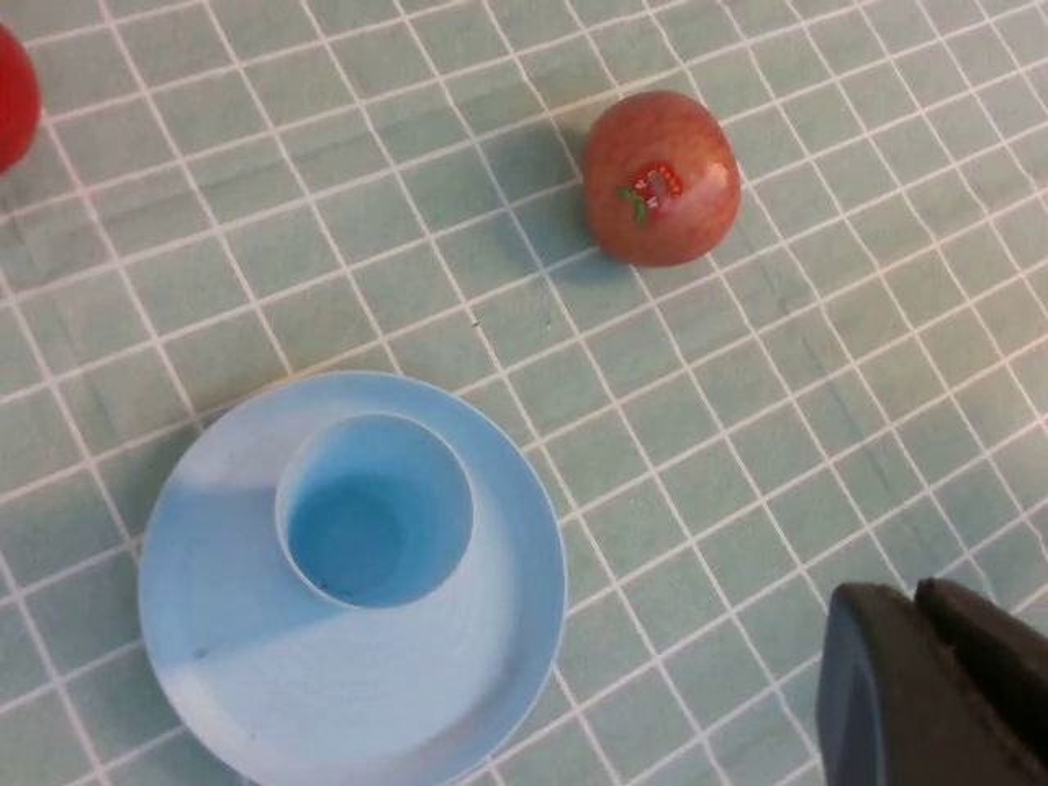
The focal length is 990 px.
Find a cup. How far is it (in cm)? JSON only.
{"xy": [374, 508], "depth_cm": 43.6}
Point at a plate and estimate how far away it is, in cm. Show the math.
Location: (492, 657)
Endpoints: (138, 578), (565, 578)
Apparent span = 565 - 138 = 427 px
Physical span: about 18.2 cm
Depth = focal length * physical span / apparent span = 990 * 18.2 / 427 = 42.2 cm
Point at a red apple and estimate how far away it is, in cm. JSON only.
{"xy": [12, 94], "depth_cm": 41.3}
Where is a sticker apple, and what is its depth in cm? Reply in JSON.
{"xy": [660, 177], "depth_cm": 46.6}
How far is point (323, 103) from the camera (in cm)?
49.7
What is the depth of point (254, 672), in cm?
41.2
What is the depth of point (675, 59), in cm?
56.7
